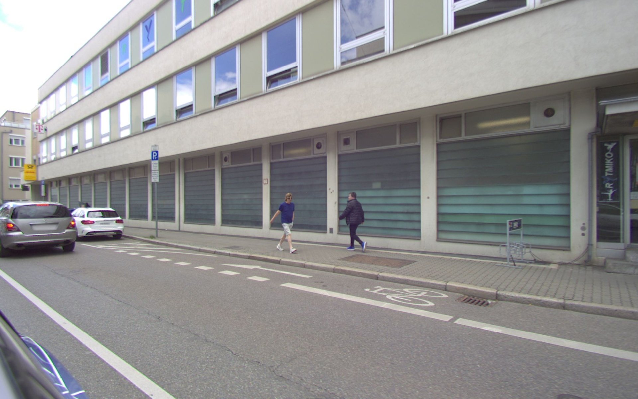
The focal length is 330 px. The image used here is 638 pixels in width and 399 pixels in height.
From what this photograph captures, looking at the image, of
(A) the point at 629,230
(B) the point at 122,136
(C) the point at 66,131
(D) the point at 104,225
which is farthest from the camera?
(C) the point at 66,131

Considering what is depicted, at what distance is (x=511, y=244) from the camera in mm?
7958

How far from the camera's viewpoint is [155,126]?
59.3ft

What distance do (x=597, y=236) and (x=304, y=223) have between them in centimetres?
834

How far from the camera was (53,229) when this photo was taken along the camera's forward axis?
1008 centimetres

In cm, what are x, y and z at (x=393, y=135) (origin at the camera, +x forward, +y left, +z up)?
(1000, -239, 184)

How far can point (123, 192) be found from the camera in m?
22.9

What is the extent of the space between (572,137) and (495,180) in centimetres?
175

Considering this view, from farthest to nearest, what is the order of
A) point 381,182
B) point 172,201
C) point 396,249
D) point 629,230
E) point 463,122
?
1. point 172,201
2. point 381,182
3. point 396,249
4. point 463,122
5. point 629,230

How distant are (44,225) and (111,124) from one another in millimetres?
14734

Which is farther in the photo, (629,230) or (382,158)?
(382,158)

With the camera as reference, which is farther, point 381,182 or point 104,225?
point 104,225

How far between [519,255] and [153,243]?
1259 cm

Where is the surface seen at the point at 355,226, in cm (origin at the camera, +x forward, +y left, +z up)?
(952, -119, -78)

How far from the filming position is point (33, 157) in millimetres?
40992

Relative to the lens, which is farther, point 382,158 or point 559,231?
point 382,158

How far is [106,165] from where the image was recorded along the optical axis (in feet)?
73.5

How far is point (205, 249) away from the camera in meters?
10.8

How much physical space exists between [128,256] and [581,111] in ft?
40.5

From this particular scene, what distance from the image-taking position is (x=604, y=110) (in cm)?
605

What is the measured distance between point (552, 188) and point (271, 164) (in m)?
9.34

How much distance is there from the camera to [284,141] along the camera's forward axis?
12943mm

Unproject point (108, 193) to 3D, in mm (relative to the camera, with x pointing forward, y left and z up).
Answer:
(24488, 15151, 350)
